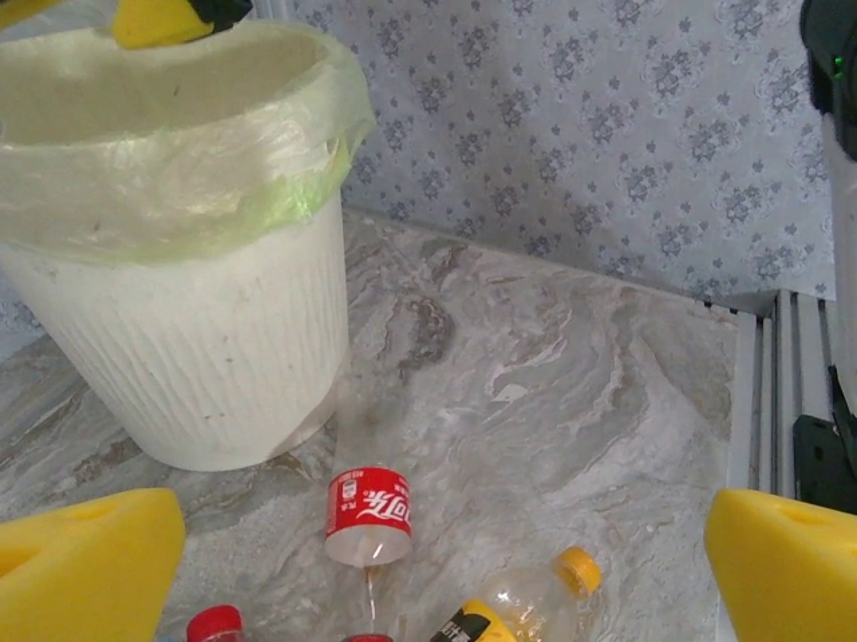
If the bottle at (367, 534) stays put, does the gripper need to shift left to align with it? True or false?
True
Given the bottle, is the bagged bin at (174, 174) down or up from it in the picture?
Up
In this wrist-camera shot, is the bottle to the right or the left of the bagged bin at (174, 174)?
Right
